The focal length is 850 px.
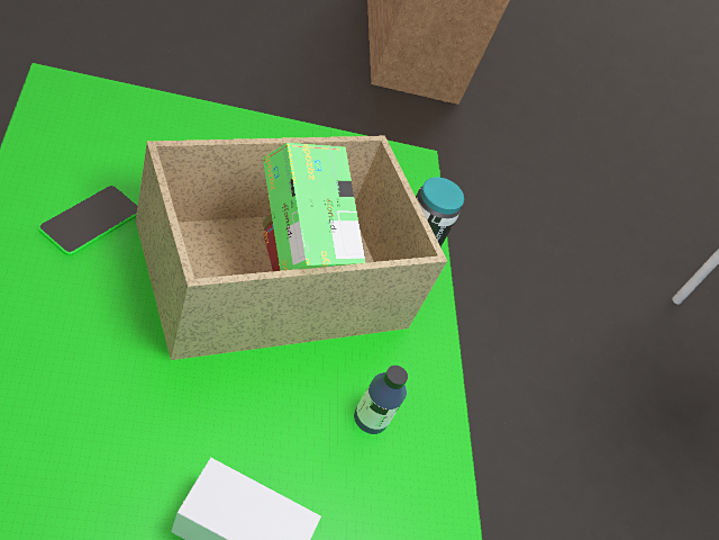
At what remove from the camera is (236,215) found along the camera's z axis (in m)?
1.38

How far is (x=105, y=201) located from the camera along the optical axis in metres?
1.32

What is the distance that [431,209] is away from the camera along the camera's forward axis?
1.34 meters

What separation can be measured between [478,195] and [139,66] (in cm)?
107.6

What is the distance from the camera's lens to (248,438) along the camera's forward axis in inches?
44.95

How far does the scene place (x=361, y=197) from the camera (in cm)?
143.3

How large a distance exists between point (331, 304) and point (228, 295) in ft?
0.55

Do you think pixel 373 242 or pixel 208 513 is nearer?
pixel 208 513

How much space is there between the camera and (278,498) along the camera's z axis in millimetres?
1035

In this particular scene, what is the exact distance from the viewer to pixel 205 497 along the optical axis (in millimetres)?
1009

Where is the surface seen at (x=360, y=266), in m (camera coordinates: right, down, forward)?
(0.001, -0.005, 1.166)

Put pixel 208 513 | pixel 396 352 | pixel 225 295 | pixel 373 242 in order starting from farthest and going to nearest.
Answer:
1. pixel 373 242
2. pixel 396 352
3. pixel 225 295
4. pixel 208 513

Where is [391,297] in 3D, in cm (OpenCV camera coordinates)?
(4.7, 4.1, 125.0)

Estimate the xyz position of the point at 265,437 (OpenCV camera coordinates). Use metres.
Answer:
(-0.127, 0.227, 1.150)

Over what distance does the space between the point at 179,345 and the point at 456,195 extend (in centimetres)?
50.1

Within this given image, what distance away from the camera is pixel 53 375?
111.6 cm

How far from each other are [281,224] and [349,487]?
36.7cm

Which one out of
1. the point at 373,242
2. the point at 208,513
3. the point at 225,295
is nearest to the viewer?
the point at 208,513

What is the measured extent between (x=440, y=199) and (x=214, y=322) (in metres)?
0.42

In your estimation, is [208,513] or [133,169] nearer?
[208,513]

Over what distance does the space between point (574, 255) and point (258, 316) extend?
5.154ft

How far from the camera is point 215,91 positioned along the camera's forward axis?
2.52m

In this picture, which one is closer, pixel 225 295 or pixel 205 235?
pixel 225 295
